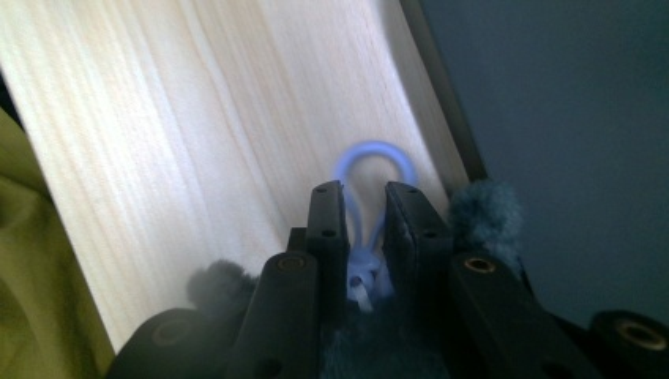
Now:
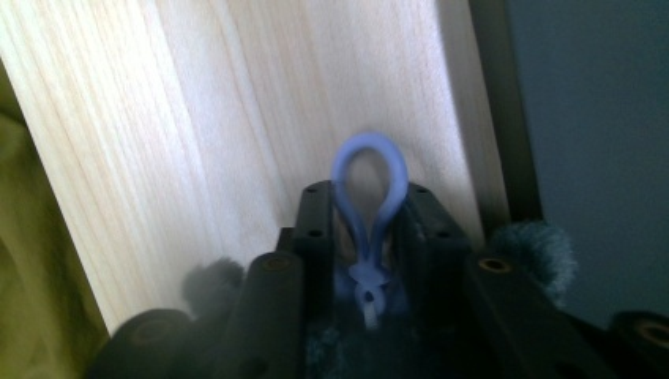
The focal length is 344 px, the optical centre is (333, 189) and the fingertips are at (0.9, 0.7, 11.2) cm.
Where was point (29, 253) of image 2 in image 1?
[42, 309]
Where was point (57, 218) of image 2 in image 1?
[70, 273]
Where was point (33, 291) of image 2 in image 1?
[46, 347]
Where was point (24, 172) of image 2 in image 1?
[38, 233]
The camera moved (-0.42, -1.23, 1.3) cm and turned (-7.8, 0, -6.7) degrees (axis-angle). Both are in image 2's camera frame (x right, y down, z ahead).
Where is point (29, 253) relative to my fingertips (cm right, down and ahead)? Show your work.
In image 1: (42, 309)
Lens distortion: small
With the camera's turn undone = (42, 309) rotated by (7.8, 0, 6.7) degrees = (42, 226)
Disparity in y = 226 - 253 = -27 px
Pixels from centre = 226 - 189 = 37 px
Depth = (focal length × move down - pixels from centre × move ahead) / disparity = (344 × (-1.23) - 37 × 1.3) / (-27) = (-423.12 - 48.1) / (-27) = -471.22 / (-27) = 17.5 cm
Right of the camera ≈ -15.7 cm
Down from the camera ≈ 3.3 cm
From the fingertips = (right, down, depth) - fingertips = (-15.7, 3.3, 17.5) - (0.9, 0.7, 11.2) = (-16.6, 2.6, 6.3) cm
Is that point where the fingertips would close? no
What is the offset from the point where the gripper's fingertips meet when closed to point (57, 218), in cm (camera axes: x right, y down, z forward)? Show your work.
In image 1: (70, 273)
Lens distortion: small
With the camera's turn undone = (70, 273) rotated by (7.8, 0, 6.7) degrees = (69, 194)
Disparity in y = 194 - 218 = -24 px
Pixels from centre = 194 - 189 = 5 px
Depth = (focal length × move down - pixels from centre × move ahead) / disparity = (344 × (-1.23) - 5 × 1.3) / (-24) = (-423.12 - 6.5) / (-24) = -429.62 / (-24) = 17.9 cm
Right of the camera ≈ -14.5 cm
Down from the camera ≈ 1.6 cm
From the fingertips = (right, down, depth) - fingertips = (-14.5, 1.6, 17.9) - (0.9, 0.7, 11.2) = (-15.4, 0.9, 6.7) cm
Is that point where the fingertips would close? no
